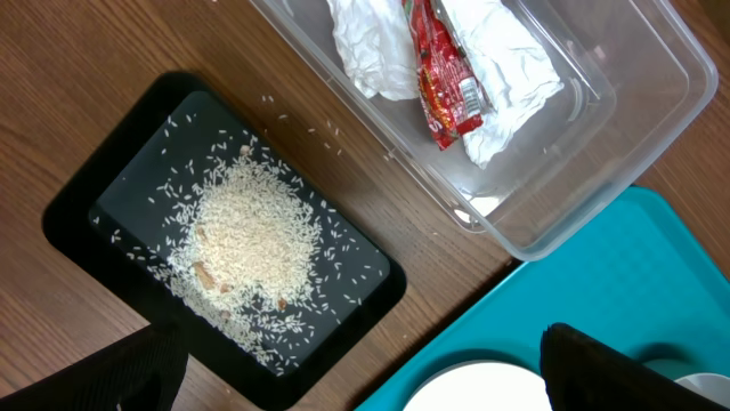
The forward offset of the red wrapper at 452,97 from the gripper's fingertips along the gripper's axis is 26 centimetres.
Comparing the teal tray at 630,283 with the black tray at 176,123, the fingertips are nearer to the black tray.
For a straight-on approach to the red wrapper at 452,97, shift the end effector 7 centimetres to the right and 2 centimetres up.
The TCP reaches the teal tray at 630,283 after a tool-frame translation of 28 centimetres to the right, 17 centimetres down and 24 centimetres forward.
